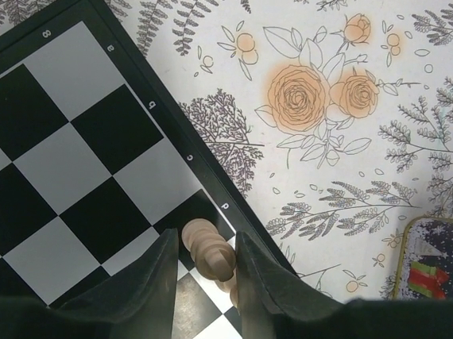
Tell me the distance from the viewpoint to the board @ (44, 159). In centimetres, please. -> 15.8 centimeters.
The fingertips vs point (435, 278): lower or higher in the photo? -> Higher.
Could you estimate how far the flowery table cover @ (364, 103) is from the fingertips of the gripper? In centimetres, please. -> 13.7 centimeters.
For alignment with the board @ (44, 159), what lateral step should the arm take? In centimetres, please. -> 7.6 centimeters to the left.
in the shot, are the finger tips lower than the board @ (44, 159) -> Yes.
